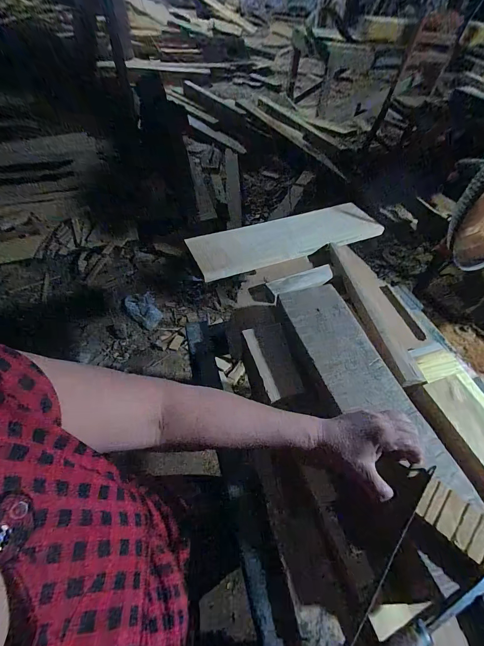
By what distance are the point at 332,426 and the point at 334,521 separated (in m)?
0.148

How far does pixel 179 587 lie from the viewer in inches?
13.94

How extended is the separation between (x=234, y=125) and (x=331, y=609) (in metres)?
0.736

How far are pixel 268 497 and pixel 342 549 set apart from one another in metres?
0.112

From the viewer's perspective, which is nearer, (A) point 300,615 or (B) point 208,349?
(A) point 300,615

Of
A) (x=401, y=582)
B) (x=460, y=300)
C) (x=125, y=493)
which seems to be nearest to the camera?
(x=125, y=493)

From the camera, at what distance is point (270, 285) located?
67.7 centimetres

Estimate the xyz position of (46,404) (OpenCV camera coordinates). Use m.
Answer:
(-0.153, 0.064, 0.237)

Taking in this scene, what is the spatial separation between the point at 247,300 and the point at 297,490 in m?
0.387

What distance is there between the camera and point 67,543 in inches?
8.22

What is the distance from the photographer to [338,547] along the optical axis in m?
0.391

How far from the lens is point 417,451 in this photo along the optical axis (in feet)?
1.153

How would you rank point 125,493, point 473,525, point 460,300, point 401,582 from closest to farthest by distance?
point 125,493 < point 473,525 < point 401,582 < point 460,300

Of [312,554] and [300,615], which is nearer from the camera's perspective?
[300,615]

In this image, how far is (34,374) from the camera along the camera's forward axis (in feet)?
0.780

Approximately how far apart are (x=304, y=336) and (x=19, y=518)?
426 mm

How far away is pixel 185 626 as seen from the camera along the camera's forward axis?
0.330 metres

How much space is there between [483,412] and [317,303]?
0.995 ft

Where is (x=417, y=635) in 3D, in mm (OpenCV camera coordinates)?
(193, 342, 330)

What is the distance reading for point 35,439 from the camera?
0.717 ft

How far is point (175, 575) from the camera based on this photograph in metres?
0.360

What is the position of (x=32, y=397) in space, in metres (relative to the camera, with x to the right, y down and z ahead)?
(-0.157, 0.056, 0.227)

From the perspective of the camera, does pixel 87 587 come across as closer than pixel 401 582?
Yes
